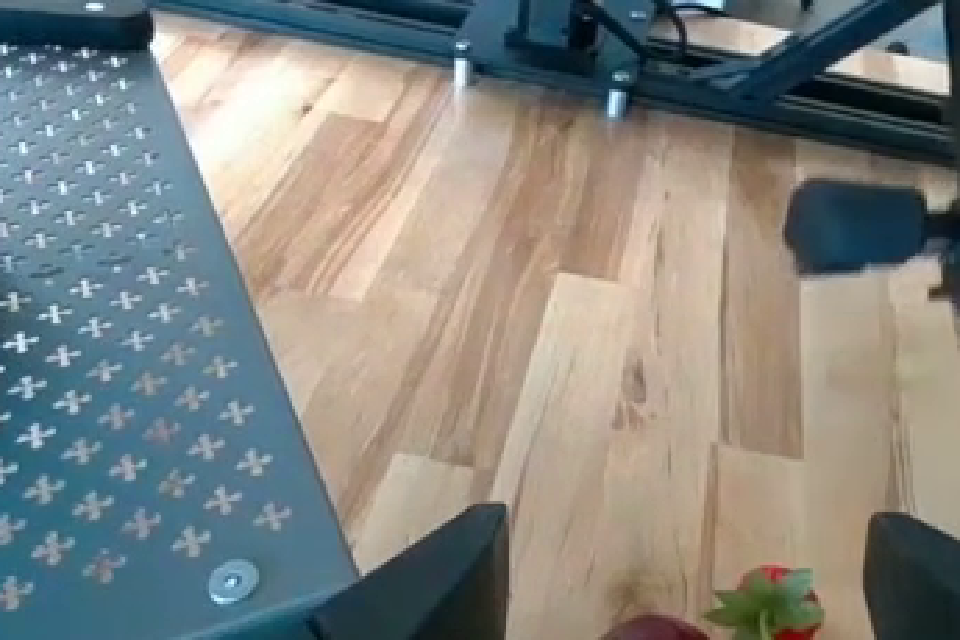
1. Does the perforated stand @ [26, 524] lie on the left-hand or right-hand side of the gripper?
Left
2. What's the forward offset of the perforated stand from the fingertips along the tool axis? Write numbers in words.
Seven centimetres
